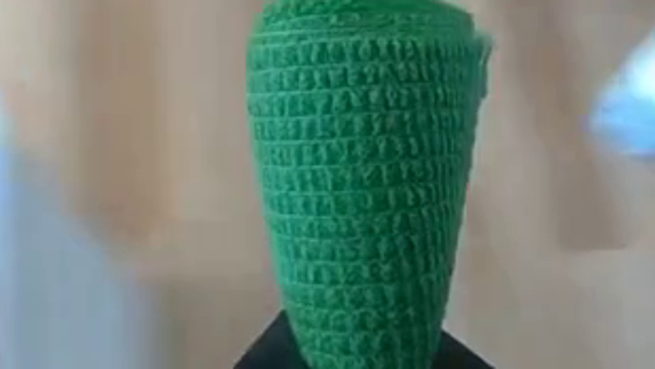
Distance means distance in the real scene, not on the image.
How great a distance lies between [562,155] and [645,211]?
2.03 inches

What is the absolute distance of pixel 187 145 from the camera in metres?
0.38

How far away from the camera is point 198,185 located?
37.7cm

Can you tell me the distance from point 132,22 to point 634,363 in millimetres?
334

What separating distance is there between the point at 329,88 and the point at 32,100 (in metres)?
0.36

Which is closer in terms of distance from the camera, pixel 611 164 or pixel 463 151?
pixel 463 151

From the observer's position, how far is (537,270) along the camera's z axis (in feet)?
1.19

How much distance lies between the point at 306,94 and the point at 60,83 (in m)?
0.36

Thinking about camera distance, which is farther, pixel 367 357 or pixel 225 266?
pixel 225 266

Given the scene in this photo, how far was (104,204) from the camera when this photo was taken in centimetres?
37.3

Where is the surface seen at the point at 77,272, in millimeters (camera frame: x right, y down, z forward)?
(-135, 47, 361)

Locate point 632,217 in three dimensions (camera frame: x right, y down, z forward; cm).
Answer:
(16.1, 1.8, 36.9)

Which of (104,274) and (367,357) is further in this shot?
(104,274)

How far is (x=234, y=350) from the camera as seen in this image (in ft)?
1.15

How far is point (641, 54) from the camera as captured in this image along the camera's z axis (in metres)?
0.40

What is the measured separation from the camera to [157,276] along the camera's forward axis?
36.2 centimetres

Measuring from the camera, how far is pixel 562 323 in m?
0.35

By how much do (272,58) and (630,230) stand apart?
0.34 metres

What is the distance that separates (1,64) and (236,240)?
0.582 ft

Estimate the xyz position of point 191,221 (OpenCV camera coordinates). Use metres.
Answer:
(-0.074, 0.021, 0.371)

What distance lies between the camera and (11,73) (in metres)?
0.40
